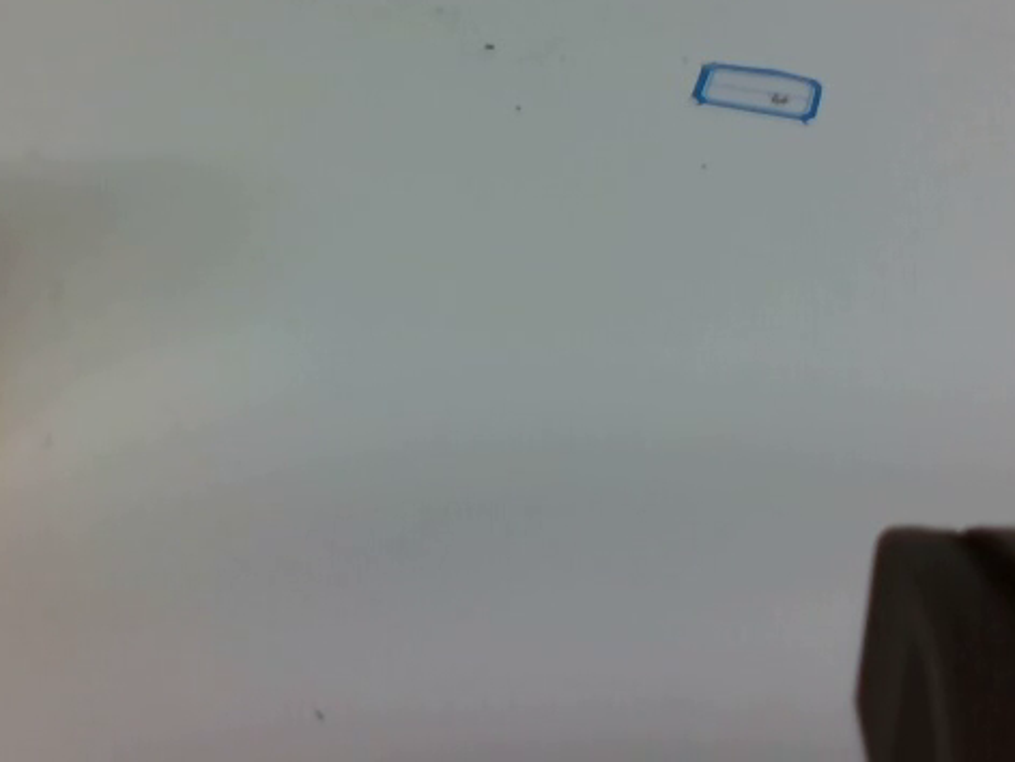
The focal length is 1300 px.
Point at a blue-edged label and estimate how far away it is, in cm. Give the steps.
Location: (755, 91)
Opposite edges: (697, 80), (820, 102)
Size in pixels = √((820 − 697)² + (102 − 80)²) = 125 px
Actual size ≈ 3.7 cm
Depth = focal length × actual size ÷ size in pixels = 1300 × 3.7 ÷ 125 = 38.5 cm
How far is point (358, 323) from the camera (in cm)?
32.4
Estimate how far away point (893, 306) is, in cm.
32.5
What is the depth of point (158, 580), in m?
0.270
